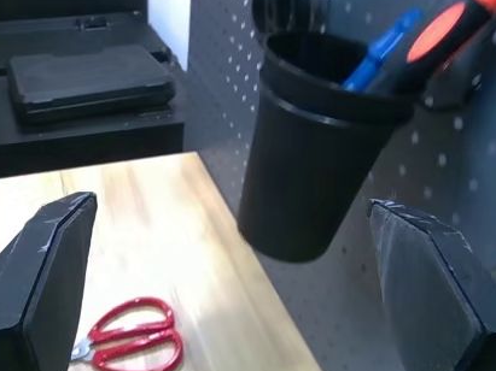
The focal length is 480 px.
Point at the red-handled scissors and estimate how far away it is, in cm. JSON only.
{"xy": [151, 334], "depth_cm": 47.5}
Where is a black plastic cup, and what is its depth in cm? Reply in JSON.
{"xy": [320, 135], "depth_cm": 22.6}
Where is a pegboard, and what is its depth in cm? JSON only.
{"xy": [489, 168], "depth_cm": 24.4}
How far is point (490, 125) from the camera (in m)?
0.24
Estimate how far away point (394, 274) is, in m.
0.11
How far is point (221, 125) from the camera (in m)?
0.62
